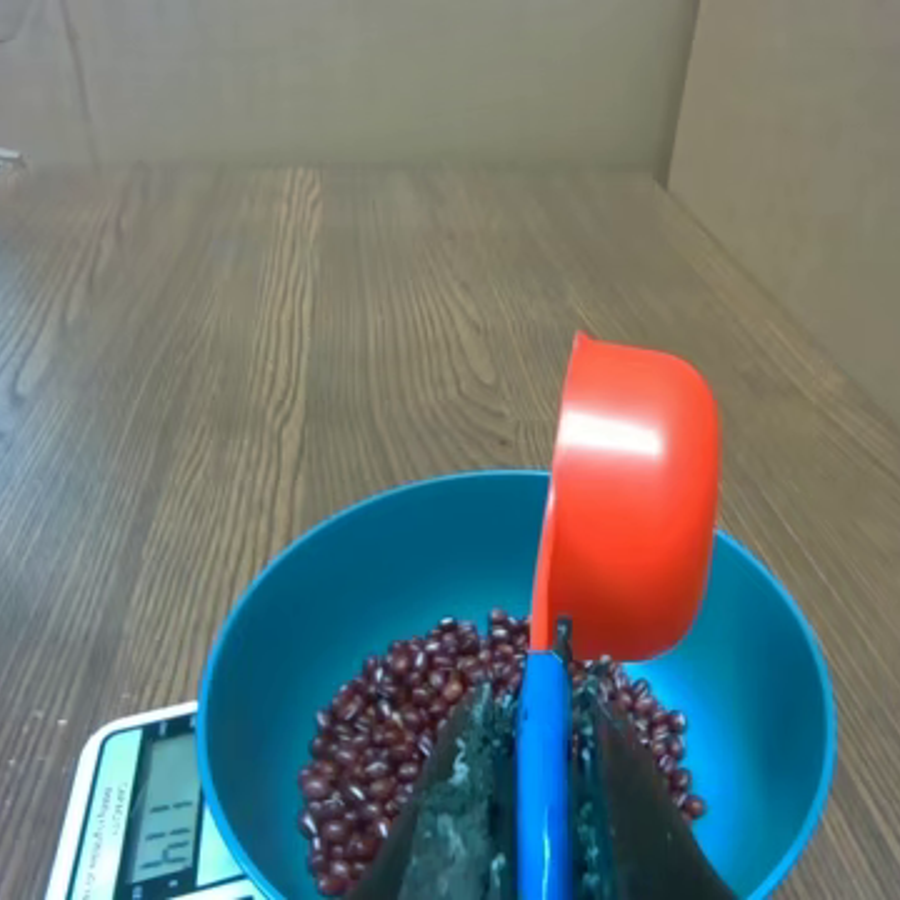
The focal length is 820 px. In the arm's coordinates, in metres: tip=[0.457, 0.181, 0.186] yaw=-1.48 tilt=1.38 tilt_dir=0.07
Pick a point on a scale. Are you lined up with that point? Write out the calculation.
Scale: pixel (141, 851)
Where the gripper would land if lowered vertically: below the image
Offset right in the image ≈ -0.112 m
Offset up in the image ≈ 0.074 m
Image right, in the arm's axes = (cos(yaw), sin(yaw)) = (cos(-1.48), sin(-1.48)) = (0.091, -0.996)
Image up, in the arm's axes = (-sin(yaw), cos(yaw)) = (0.996, 0.091)
Move = offset right * image right + offset up * image up = -0.112 * (0.091, -0.996) + 0.074 * (0.996, 0.091) = (0.064, 0.118) m
Goal = tip + move = (0.457, 0.181) + (0.064, 0.118) = (0.521, 0.299) m
Distance to move = sqrt(0.064^2 + 0.118^2) = 0.134 m
Lined up (within 0.02 m)? 0.134 >= 0.02, so no
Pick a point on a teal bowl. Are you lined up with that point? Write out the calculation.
Teal bowl: pixel (418, 558)
Where the gripper would land if lowered vertically: below the image
Offset right in the image ≈ -0.038 m
Offset up in the image ≈ 0.154 m
Image right, in the arm's axes = (cos(yaw), sin(yaw)) = (cos(-1.48), sin(-1.48)) = (0.091, -0.996)
Image up, in the arm's axes = (-sin(yaw), cos(yaw)) = (0.996, 0.091)
Move = offset right * image right + offset up * image up = -0.038 * (0.091, -0.996) + 0.154 * (0.996, 0.091) = (0.150, 0.052) m
Goal = tip + move = (0.457, 0.181) + (0.150, 0.052) = (0.607, 0.233) m
Distance to move = sqrt(0.150^2 + 0.052^2) = 0.159 m
Lined up (within 0.02 m)? 0.159 >= 0.02, so no
